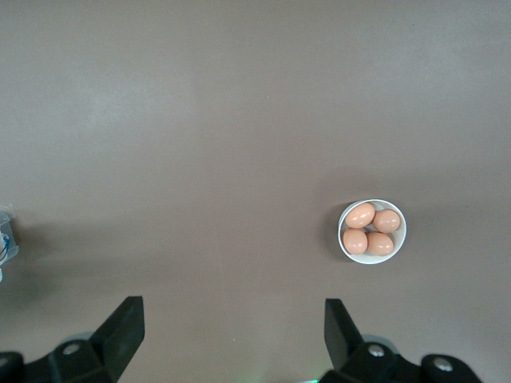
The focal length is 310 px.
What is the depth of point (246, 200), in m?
0.567
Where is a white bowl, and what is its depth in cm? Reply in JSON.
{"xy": [366, 258], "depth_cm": 54.2}
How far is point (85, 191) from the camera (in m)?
0.566
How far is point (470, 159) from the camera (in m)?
0.548
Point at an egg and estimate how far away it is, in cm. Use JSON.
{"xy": [361, 215], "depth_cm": 52.9}
